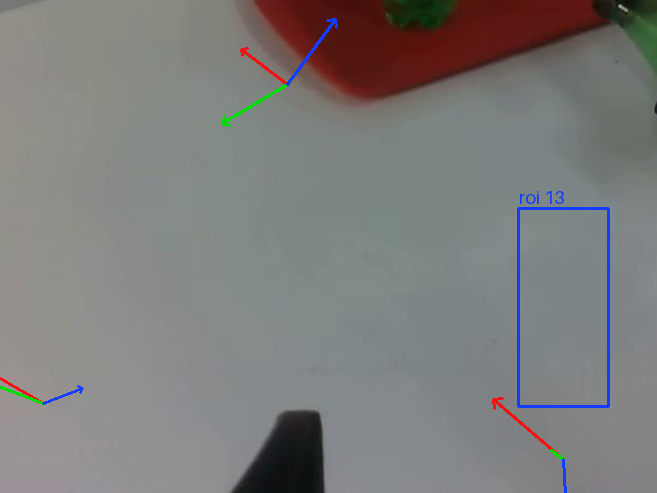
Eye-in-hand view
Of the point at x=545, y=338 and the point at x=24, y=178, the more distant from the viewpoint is the point at x=24, y=178.
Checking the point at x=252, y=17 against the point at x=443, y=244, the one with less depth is the point at x=443, y=244.
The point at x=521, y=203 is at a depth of 52.8 centimetres.
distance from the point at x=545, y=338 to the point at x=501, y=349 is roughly 2.7 centimetres
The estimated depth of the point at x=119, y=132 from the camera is 59.8 centimetres.
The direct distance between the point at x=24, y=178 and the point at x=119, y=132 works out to 7.4 centimetres.
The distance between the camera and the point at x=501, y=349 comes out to 45.9 centimetres.
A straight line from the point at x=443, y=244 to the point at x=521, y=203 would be 6.2 centimetres long.
